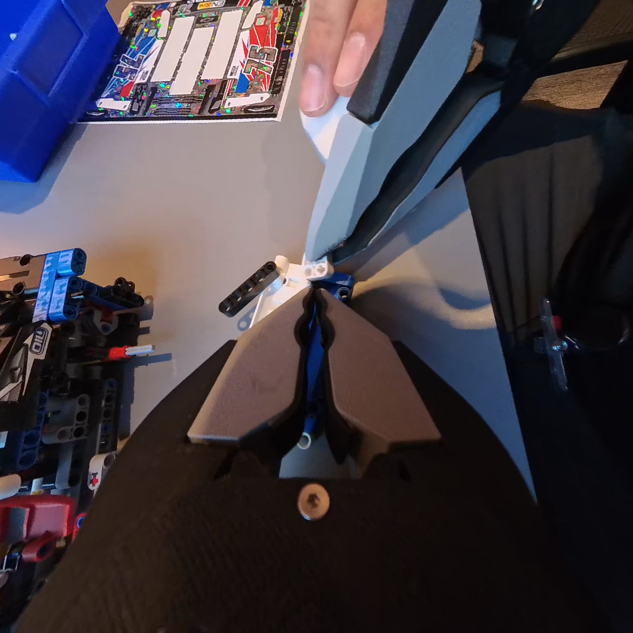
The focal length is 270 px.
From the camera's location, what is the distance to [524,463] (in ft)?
0.41

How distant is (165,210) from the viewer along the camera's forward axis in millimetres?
197

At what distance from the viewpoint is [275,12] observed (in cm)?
24.1

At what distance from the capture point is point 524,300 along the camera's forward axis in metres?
0.27

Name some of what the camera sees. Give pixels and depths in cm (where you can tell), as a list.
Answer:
- sticker sheet [205,61]: 23.6 cm
- black beam [252,289]: 14.7 cm
- white panel [273,298]
- grey table [205,205]: 19.3 cm
- small white connector [318,270]: 14.1 cm
- partly built car [51,342]: 12.2 cm

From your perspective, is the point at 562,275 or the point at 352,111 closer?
the point at 352,111

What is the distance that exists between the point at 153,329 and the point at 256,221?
0.321 feet

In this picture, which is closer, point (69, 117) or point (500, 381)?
point (500, 381)

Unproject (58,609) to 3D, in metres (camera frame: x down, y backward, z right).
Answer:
(0.045, -0.041, -0.040)

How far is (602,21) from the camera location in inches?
8.00

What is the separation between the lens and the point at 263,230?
180 mm

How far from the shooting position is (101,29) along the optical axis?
241 millimetres

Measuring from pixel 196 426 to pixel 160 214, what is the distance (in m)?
0.19

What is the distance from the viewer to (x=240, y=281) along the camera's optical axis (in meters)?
0.17

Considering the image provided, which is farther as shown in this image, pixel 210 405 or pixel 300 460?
pixel 300 460

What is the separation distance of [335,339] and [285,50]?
26.9cm

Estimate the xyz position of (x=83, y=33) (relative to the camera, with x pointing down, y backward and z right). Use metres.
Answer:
(-0.237, -0.223, -0.196)

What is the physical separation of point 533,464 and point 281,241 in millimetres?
292
